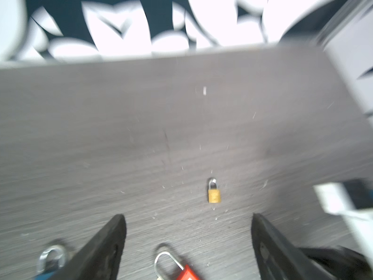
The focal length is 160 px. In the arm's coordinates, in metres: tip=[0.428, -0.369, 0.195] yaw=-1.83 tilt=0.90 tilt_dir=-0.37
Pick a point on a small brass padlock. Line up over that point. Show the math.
Small brass padlock: at (214, 194)
Going straight down, the gripper lands at: (170, 216)
Error right in the picture ~ 0.072 m
Error up in the picture ~ 0.029 m
Picture right, in the arm's axes = (cos(yaw), sin(yaw)) = (cos(-1.83), sin(-1.83)) = (-0.256, -0.967)
Picture up, in the arm's axes = (-sin(yaw), cos(yaw)) = (0.967, -0.256)
Move = error right * picture right + error up * picture up = 0.072 * (-0.256, -0.967) + 0.029 * (0.967, -0.256) = (0.010, -0.077) m
Target = tip + move = (0.428, -0.369) + (0.010, -0.077) = (0.438, -0.446) m
Length of the move = sqrt(0.010**2 + (-0.077)**2) = 0.078 m
Already lined up (within 0.02 m)? 0.078 >= 0.02, so no
